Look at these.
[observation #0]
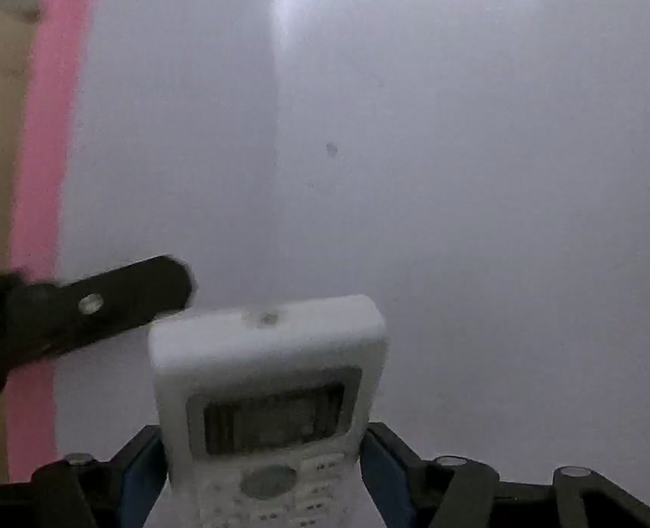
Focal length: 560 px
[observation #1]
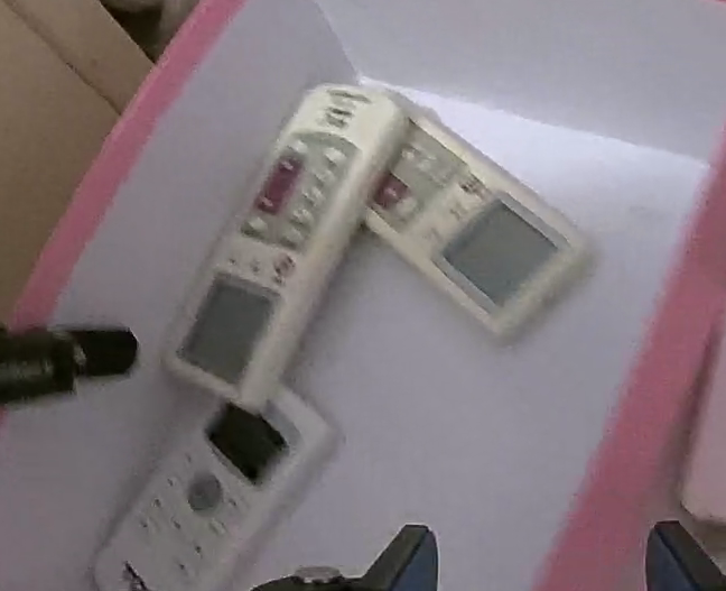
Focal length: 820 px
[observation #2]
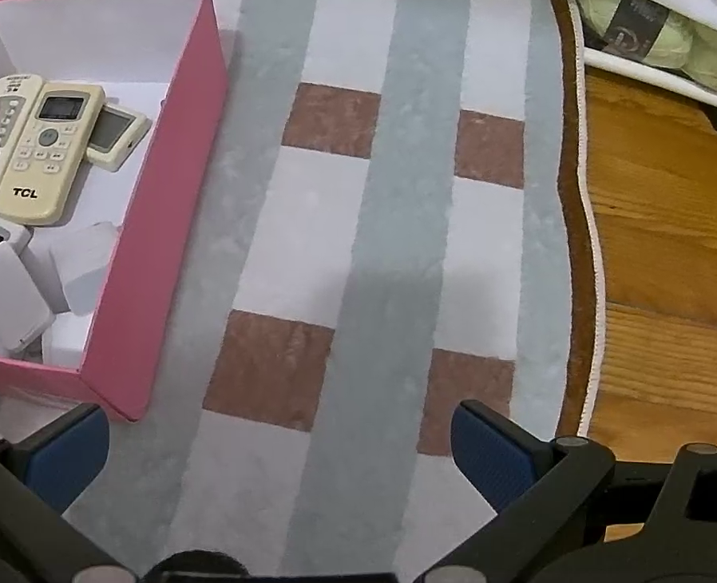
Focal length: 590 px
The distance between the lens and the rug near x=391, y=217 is 433 mm.
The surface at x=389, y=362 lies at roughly 392 mm from the camera.
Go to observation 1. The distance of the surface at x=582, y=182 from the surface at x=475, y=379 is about 95 mm.
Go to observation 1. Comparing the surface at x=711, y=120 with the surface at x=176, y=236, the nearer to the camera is the surface at x=711, y=120.
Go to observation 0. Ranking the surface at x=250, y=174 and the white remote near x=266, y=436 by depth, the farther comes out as the surface at x=250, y=174.
